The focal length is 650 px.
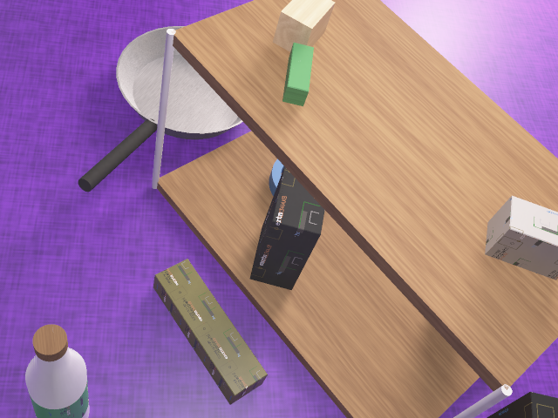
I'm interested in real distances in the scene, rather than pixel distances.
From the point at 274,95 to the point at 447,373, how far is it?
1.528ft

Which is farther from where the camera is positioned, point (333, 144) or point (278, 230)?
point (278, 230)

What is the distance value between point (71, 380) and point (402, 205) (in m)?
0.379

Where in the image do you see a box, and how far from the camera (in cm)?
[287,234], 81.1 cm

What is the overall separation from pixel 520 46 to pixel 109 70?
85.5 centimetres

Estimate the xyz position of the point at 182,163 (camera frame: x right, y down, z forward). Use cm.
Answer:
(-15.2, -7.2, 102.6)

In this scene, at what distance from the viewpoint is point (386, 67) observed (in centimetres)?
78.8

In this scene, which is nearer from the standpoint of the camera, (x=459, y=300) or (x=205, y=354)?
(x=459, y=300)

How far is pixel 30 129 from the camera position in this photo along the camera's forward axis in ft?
3.278

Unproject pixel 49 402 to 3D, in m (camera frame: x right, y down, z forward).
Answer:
(-0.231, 0.195, 0.657)

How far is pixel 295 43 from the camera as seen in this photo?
73.8 centimetres

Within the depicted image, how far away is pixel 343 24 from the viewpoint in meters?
0.814

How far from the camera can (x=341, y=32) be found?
0.805 meters

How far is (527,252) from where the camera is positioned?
641mm

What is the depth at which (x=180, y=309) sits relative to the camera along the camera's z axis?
848 mm

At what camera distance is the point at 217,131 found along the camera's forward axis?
1.019 meters

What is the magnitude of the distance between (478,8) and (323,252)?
775 mm

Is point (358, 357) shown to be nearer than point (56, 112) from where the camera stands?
Yes
